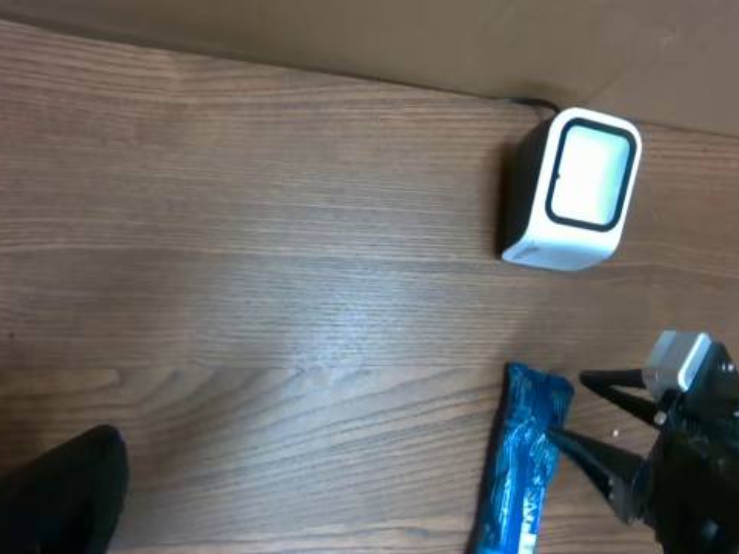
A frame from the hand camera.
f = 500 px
**Question:** Based on this photo, what's the distance between pixel (491, 414) and pixel (197, 266)?
A) 27.4 cm
B) 15.3 cm
C) 4.8 cm
D) 8.6 cm
**Answer:** A) 27.4 cm

**Question:** What's the distance to pixel (491, 414) from the camera position?
A) 14.0 cm
B) 24.6 cm
C) 43.1 cm
D) 8.0 cm
**Answer:** C) 43.1 cm

**Question:** Depth reading at pixel (404, 310)?
A) 23.6 cm
B) 42.6 cm
**Answer:** B) 42.6 cm

**Question:** Estimate how far pixel (404, 310) lies from pixel (505, 413) in the physical scene.
A) 23.1 cm
B) 41.7 cm
C) 12.8 cm
**Answer:** C) 12.8 cm

**Question:** What distance separates pixel (533, 379) from the camera?
A) 14.7 cm
B) 21.0 cm
C) 30.2 cm
D) 43.3 cm
**Answer:** D) 43.3 cm

**Question:** 32 cm — is pixel (505, 413) closer than that to the camera?
A) Yes
B) No
**Answer:** B) No

